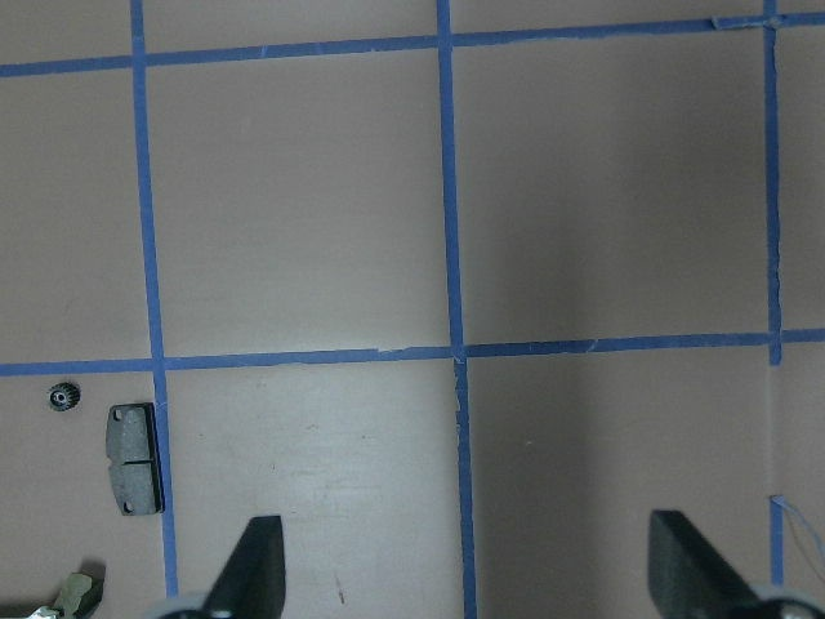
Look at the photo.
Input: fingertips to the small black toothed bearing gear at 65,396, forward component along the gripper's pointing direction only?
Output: 0.310 m from the fingertips.
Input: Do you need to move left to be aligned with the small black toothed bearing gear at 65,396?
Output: yes
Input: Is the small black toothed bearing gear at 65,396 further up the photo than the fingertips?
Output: Yes.
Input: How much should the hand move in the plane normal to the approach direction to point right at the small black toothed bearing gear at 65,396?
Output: Move 0.294 m left and 0.045 m down.
